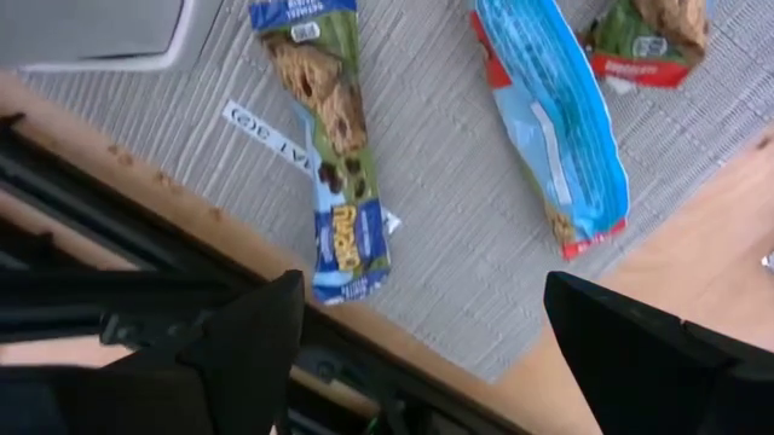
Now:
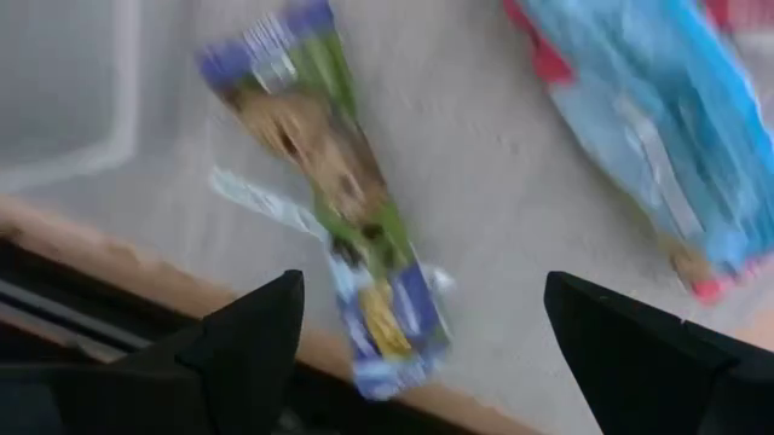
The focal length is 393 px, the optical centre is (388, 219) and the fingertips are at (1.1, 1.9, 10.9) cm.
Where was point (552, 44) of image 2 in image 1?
[500, 57]
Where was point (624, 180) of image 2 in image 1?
[530, 160]
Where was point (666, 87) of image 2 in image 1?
[562, 103]
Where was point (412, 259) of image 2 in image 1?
[376, 195]
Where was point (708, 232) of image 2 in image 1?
[573, 203]
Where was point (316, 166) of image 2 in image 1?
[323, 106]
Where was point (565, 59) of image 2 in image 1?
[506, 68]
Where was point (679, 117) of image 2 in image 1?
[566, 124]
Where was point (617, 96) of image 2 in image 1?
[534, 101]
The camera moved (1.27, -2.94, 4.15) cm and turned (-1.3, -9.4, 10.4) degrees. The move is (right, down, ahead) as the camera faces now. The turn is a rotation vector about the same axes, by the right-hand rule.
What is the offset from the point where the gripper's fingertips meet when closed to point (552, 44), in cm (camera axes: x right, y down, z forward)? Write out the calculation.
Match in image 1: (500, 57)
Lens distortion: small
Corrected for the turn = (500, 57) rotated by (1.3, 9.4, -10.4) degrees = (540, 12)
Shift in y = 12 - 44 = -32 px
Pixels from centre = 12 - 219 = -207 px
Depth = (focal length * move down - pixels from centre * move ahead) / shift = (393 * (-2.94) - (-207) * 4.15) / (-32) = (-1155.42 - (-859.05)) / (-32) = -296.37 / (-32) = 9.3 cm
Right of the camera = (x - centre x) * depth / focal length = (552 - 388) * 9.3 / 393 = 3.9 cm
Down from the camera = (y - centre y) * depth / focal length = (44 - 219) * 9.3 / 393 = -4.1 cm
From the fingertips = (right, down, depth) - fingertips = (3.9, -4.1, 9.3) - (1.1, 1.9, 10.9) = (2.8, -6.0, -1.6) cm
Would closing now pinch that exact spot? no
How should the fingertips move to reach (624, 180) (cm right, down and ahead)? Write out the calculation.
Match in image 1: (530, 160)
Lens distortion: small
Corrected for the turn = (530, 160) rotated by (1.3, 9.4, -10.4) degrees = (593, 113)
Shift in y = 113 - 180 = -67 px
Pixels from centre = 113 - 219 = -106 px
Depth = (focal length * move down - pixels from centre * move ahead) / shift = (393 * (-2.94) - (-106) * 4.15) / (-67) = (-1155.42 - (-439.9)) / (-67) = -715.52 / (-67) = 10.7 cm
Right of the camera = (x - centre x) * depth / focal length = (624 - 388) * 10.7 / 393 = 6.4 cm
Down from the camera = (y - centre y) * depth / focal length = (180 - 219) * 10.7 / 393 = -1.1 cm
From the fingertips = (right, down, depth) - fingertips = (6.4, -1.1, 10.7) - (1.1, 1.9, 10.9) = (5.3, -3.0, -0.2) cm
Would closing now pinch that exact spot? no
